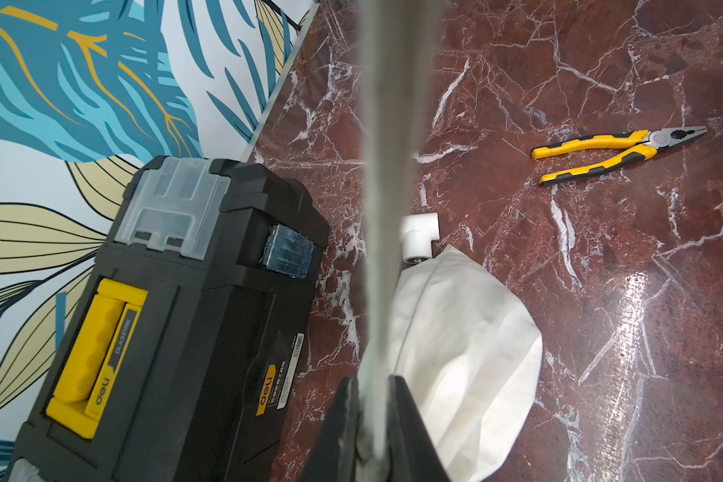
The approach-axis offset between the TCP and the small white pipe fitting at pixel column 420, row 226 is 27 centimeters.
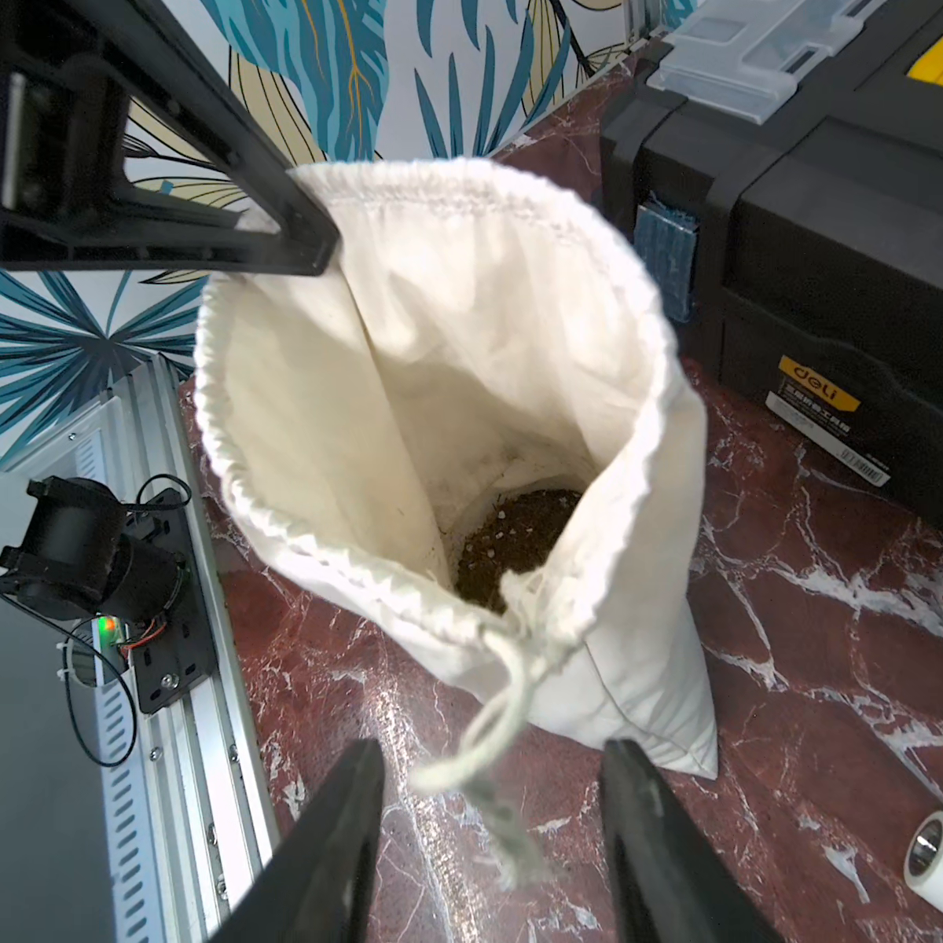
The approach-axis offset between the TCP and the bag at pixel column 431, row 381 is 12 centimeters.
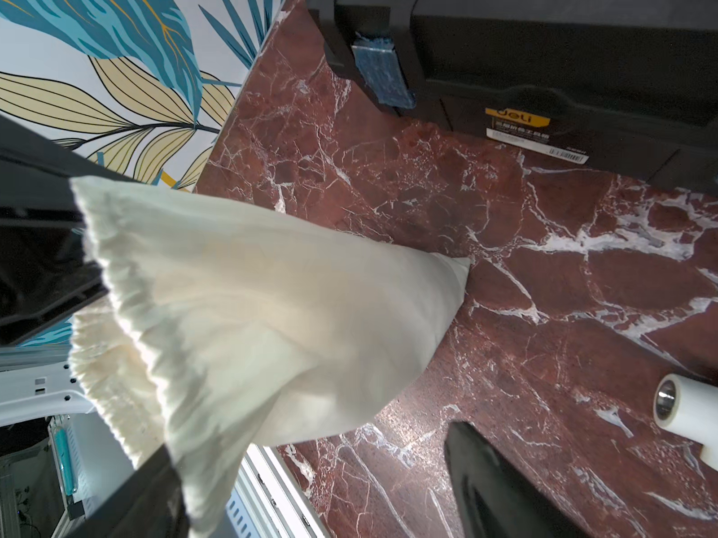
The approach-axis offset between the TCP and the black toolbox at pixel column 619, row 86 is 14 centimeters.
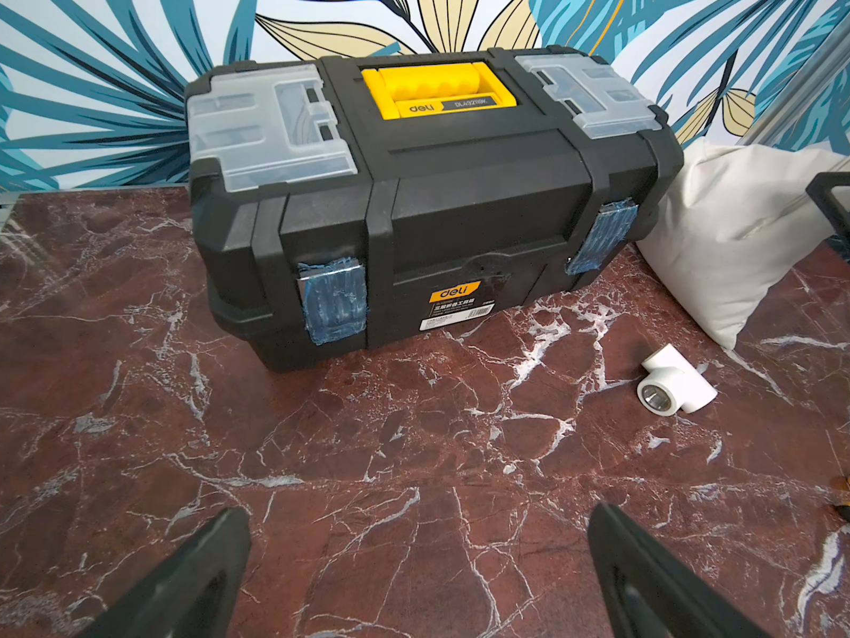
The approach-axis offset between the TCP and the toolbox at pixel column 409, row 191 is 19 centimeters.
